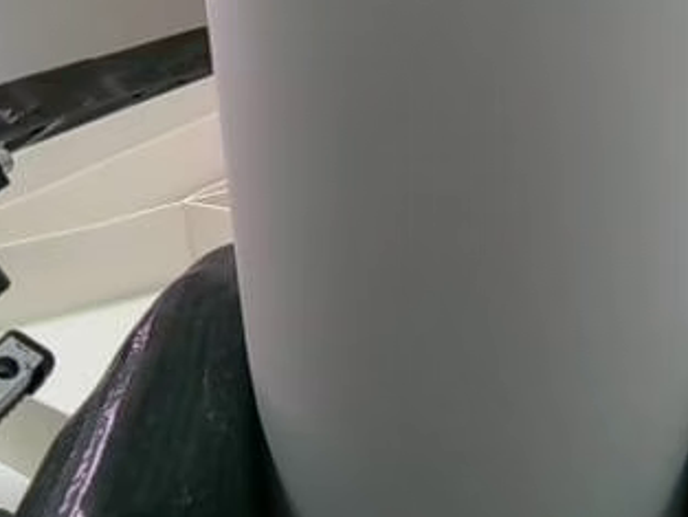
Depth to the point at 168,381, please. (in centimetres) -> approximately 6.3 centimetres
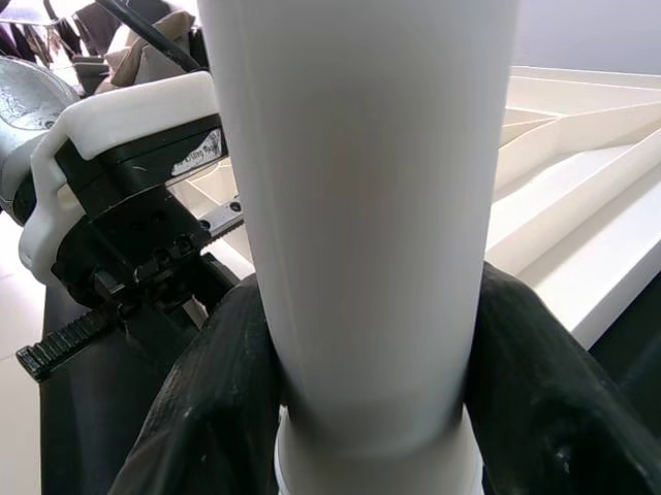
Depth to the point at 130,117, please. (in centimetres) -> approximately 10.7 centimetres
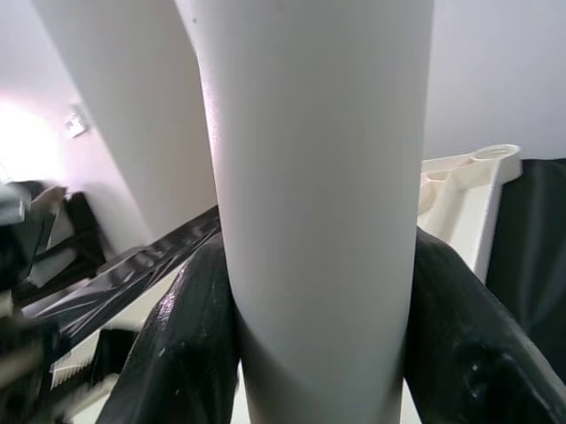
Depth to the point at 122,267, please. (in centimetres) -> approximately 67.3 centimetres
